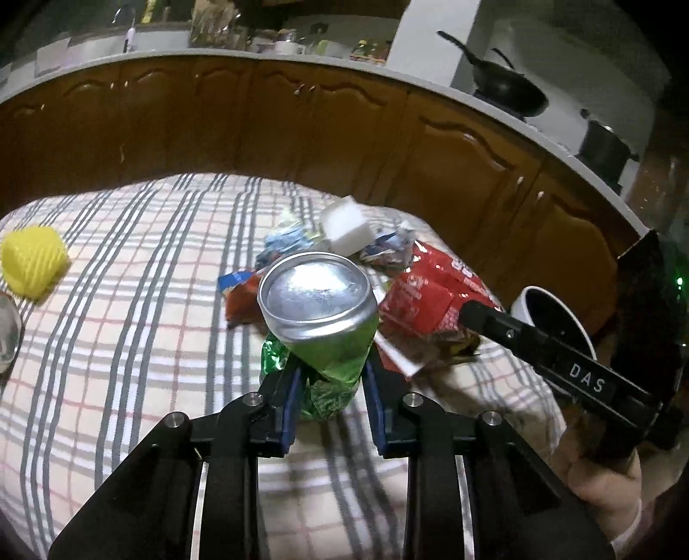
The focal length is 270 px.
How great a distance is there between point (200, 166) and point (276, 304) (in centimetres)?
143.9

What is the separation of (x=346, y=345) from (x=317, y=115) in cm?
105.6

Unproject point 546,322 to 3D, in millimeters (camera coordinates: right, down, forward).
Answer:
(396, 72, 371)

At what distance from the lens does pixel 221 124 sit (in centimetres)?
111.7

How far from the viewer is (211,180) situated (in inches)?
19.34

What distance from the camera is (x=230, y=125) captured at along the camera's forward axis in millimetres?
1154

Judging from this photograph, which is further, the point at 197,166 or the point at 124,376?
the point at 197,166

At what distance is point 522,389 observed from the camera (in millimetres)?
217

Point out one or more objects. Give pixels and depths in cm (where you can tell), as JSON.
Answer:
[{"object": "yellow sponge", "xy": [33, 262]}, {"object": "crushed green can", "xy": [327, 327], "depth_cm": 9.5}, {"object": "checked tablecloth", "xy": [129, 327], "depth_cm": 16.5}]

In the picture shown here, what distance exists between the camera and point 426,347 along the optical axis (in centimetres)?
20.1

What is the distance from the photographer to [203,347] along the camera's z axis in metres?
0.18

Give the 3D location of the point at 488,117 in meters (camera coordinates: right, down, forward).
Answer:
(0.422, -0.449, 0.527)

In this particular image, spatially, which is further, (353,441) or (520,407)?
(520,407)

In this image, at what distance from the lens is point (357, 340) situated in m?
0.10

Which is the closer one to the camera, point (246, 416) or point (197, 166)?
point (246, 416)

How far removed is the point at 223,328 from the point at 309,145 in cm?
99.5

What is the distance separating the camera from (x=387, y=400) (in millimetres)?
79

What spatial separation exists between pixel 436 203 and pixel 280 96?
33.57 inches
